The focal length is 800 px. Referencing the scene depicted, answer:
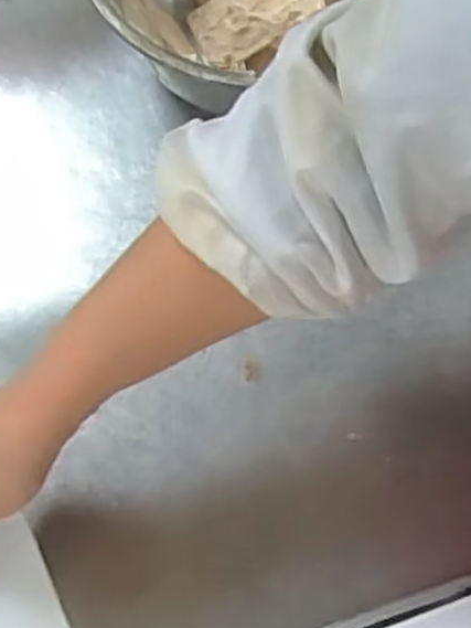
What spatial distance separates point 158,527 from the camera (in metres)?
0.481

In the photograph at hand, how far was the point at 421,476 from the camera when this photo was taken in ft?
1.624

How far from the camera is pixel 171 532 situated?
481 mm

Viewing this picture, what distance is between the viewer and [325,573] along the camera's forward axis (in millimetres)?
475

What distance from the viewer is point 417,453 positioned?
50.0 cm

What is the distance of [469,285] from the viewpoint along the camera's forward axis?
1.738 feet

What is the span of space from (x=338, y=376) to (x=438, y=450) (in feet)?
0.234

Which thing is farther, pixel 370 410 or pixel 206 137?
pixel 370 410

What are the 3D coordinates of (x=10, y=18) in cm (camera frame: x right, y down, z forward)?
(-17.8, -23.4, 60.1)

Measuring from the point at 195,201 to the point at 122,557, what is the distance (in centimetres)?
23.6

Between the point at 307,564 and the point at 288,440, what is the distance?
0.069m

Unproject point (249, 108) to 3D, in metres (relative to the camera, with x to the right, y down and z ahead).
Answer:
(0.006, -0.088, 0.335)

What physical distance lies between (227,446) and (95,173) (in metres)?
0.205

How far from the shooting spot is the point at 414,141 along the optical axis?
0.288 m

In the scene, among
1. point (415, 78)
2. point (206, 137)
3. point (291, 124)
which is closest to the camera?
point (415, 78)

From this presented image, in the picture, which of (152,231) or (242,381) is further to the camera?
(242,381)

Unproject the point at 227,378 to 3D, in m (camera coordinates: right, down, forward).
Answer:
(-0.006, 0.039, 0.509)

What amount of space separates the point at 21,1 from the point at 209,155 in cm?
36.9

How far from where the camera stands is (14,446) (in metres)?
0.378

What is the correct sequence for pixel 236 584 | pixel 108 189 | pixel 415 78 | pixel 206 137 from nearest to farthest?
pixel 415 78 → pixel 206 137 → pixel 236 584 → pixel 108 189

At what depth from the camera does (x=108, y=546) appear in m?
0.476

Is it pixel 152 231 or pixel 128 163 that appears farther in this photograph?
pixel 128 163

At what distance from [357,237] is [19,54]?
36.9cm
